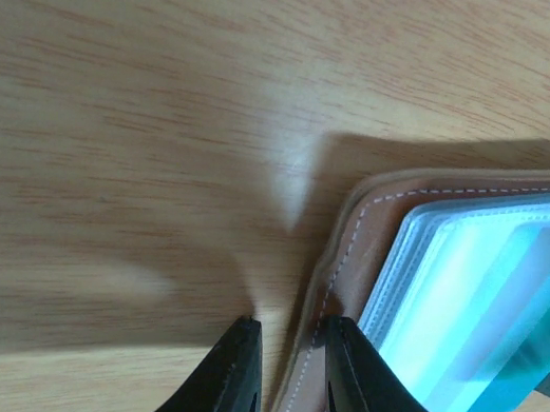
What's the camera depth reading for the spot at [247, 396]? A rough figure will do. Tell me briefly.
The camera is 81 mm from the spot at [247, 396].
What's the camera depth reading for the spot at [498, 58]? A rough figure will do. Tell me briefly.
The camera is 74 mm from the spot at [498, 58].
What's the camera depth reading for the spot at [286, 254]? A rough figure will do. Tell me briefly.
The camera is 87 mm from the spot at [286, 254].
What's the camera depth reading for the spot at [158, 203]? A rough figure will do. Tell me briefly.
The camera is 70 mm from the spot at [158, 203].
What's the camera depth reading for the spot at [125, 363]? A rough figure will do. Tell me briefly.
The camera is 91 mm from the spot at [125, 363].
